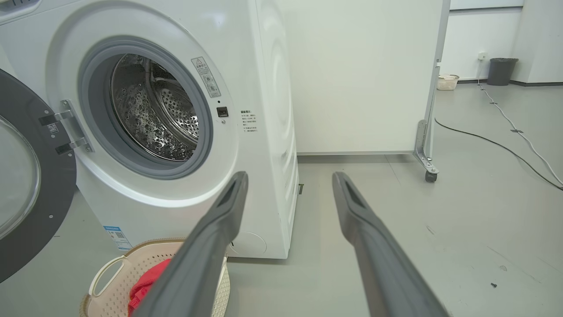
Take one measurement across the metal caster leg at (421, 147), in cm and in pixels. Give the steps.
Actual span: about 27.0 cm
Edges: (417, 127), (430, 182)
Span in the image = sqrt((430 - 417)^2 + (182 - 127)^2) = 57 px
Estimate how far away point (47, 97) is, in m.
0.507
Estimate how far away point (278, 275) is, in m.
0.648
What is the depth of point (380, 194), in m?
0.926
